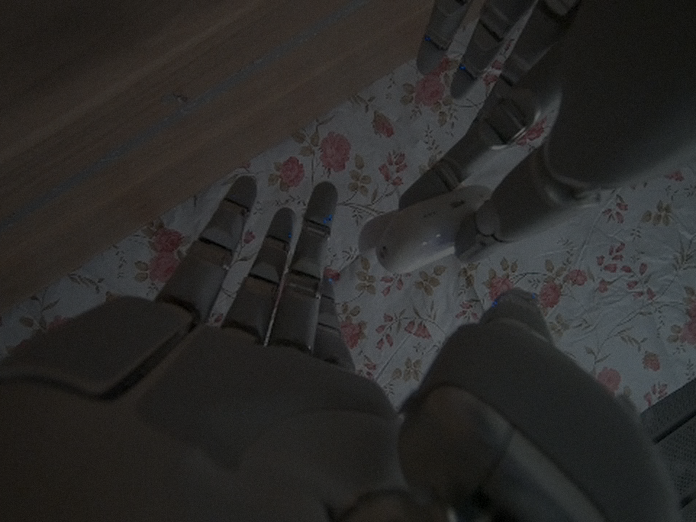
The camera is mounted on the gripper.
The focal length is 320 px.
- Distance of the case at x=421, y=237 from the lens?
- around 5.7 inches
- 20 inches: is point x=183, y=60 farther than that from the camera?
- no
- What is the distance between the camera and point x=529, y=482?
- around 1.7 inches
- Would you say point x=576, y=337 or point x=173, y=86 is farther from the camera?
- point x=576, y=337
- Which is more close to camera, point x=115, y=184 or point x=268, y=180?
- point x=115, y=184
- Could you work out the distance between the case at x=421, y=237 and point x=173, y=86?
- around 10.1 inches
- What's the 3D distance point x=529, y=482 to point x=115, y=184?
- around 17.6 inches
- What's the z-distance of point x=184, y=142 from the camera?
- around 14.6 inches
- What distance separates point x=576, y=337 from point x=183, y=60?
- around 32.2 inches
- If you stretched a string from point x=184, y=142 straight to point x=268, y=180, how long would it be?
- around 9.1 inches
